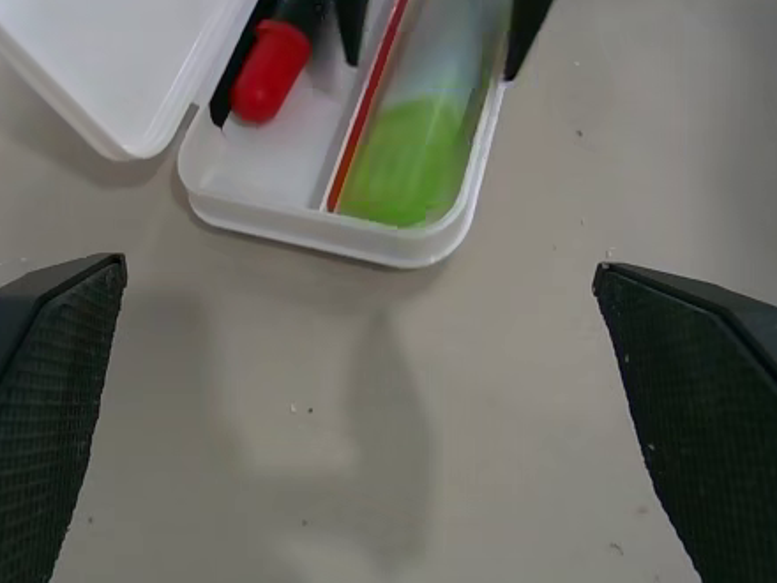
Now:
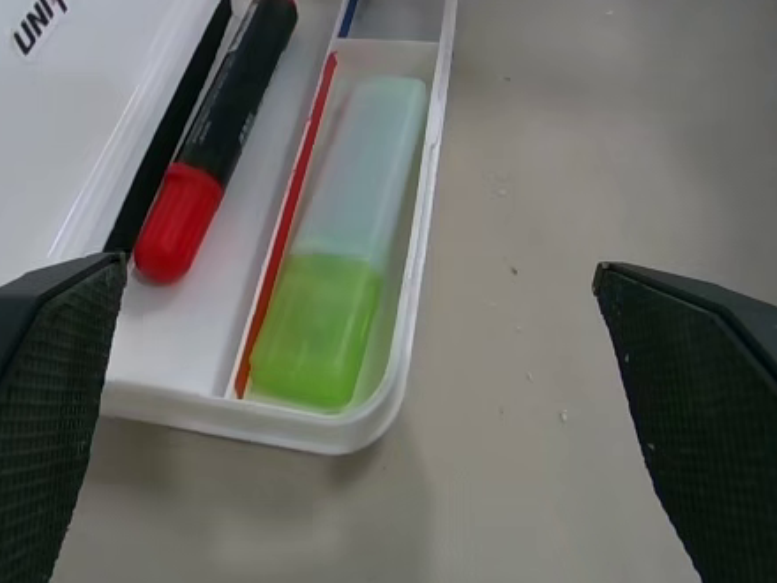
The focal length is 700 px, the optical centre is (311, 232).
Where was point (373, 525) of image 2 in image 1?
[434, 324]
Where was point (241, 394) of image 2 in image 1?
[331, 209]
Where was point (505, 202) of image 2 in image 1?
[578, 68]
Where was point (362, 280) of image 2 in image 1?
[441, 124]
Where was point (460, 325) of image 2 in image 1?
[524, 172]
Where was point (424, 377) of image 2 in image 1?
[488, 212]
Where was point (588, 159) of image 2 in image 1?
[662, 34]
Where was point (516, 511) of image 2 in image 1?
[557, 321]
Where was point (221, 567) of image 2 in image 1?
[305, 347]
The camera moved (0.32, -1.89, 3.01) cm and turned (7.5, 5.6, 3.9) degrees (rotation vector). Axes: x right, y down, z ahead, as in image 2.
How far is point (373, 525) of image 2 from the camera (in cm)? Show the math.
Same point in image 1: (434, 324)
Lens distortion: small
With the camera's turn undone = (434, 324) rotated by (-7.5, -5.6, -3.9) degrees = (376, 411)
Disparity in y = 411 - 525 = -114 px
Pixels from centre = 411 - 232 = 179 px
Depth = (focal length × move down - pixels from centre × move ahead) / disparity = (700 × (-1.89) - 179 × 3.01) / (-114) = (-1323 - 538.79) / (-114) = -1861.79 / (-114) = 16.3 cm
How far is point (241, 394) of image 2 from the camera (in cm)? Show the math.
Same point in image 1: (331, 209)
Lens distortion: small
With the camera's turn undone = (331, 209) rotated by (-7.5, -5.6, -3.9) degrees = (264, 302)
Disparity in y = 302 - 394 = -92 px
Pixels from centre = 302 - 232 = 70 px
Depth = (focal length × move down - pixels from centre × move ahead) / disparity = (700 × (-1.89) - 70 × 3.01) / (-92) = (-1323 - 210.7) / (-92) = -1533.7 / (-92) = 16.7 cm
